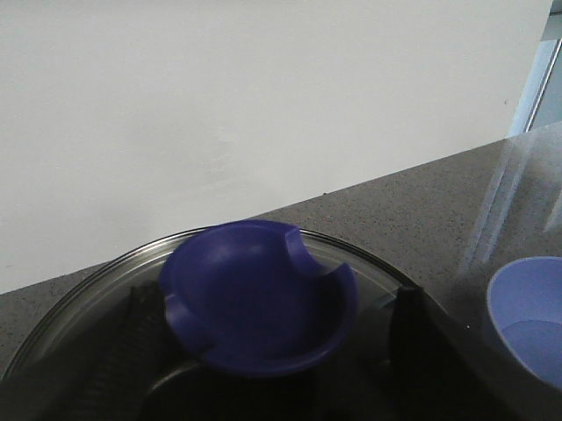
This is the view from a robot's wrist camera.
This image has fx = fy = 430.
Measured from the camera, the blue bowl at pixel [255, 307] is 13 cm away.
